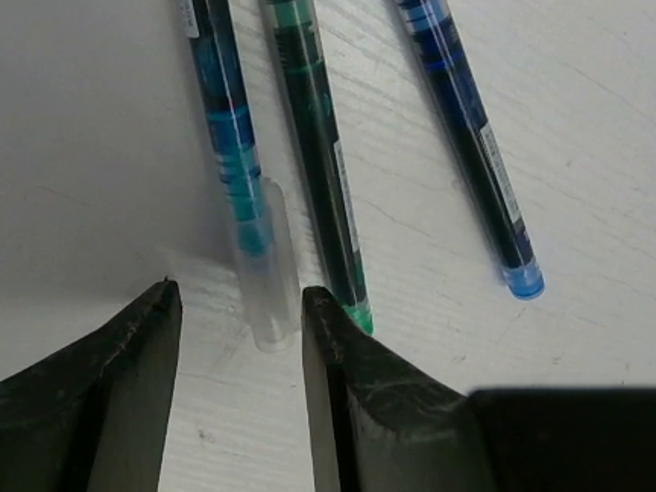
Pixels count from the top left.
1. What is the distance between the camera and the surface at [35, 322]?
0.144 m
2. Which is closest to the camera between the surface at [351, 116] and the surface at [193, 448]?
the surface at [351, 116]
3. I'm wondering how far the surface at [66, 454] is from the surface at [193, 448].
0.118 m
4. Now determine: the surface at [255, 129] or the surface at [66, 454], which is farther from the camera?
the surface at [255, 129]
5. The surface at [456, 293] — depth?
0.178 m
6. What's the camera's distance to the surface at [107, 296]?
0.146 m
